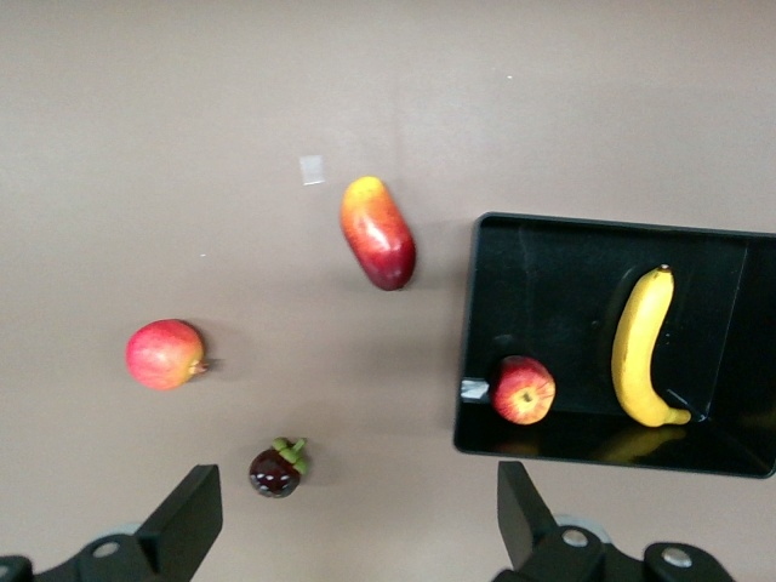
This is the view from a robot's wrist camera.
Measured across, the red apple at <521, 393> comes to 6.1 cm.
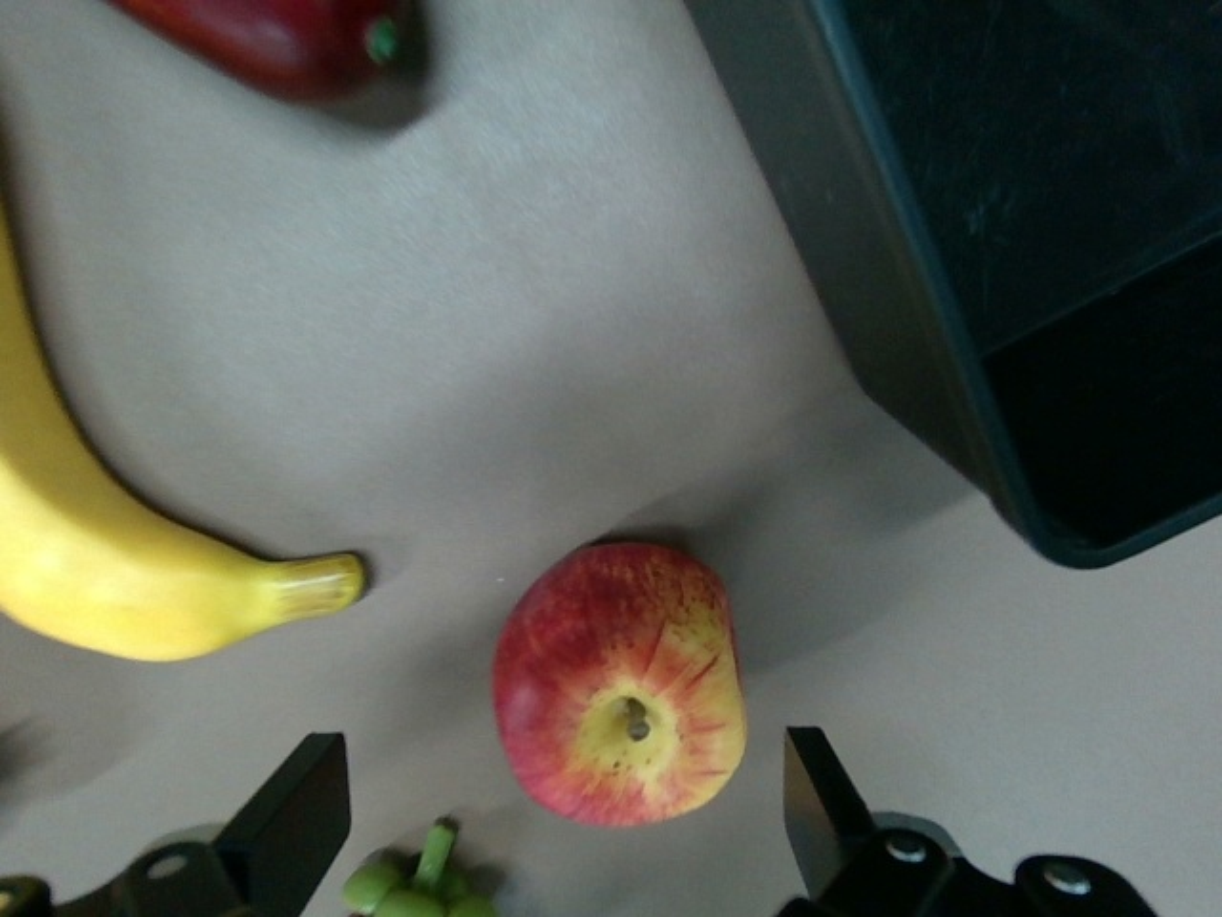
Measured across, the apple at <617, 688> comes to 6.1 cm.
